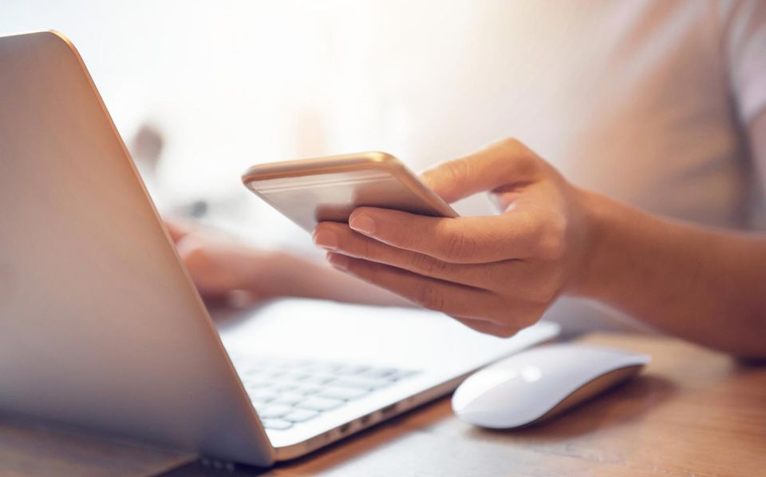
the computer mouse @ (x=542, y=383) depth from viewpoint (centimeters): 57
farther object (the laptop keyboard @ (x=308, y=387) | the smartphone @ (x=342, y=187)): laptop keyboard
